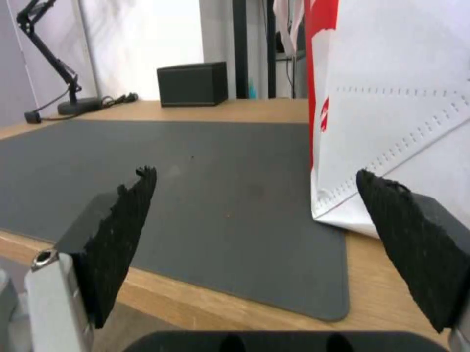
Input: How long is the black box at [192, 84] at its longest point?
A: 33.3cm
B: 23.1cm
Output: B
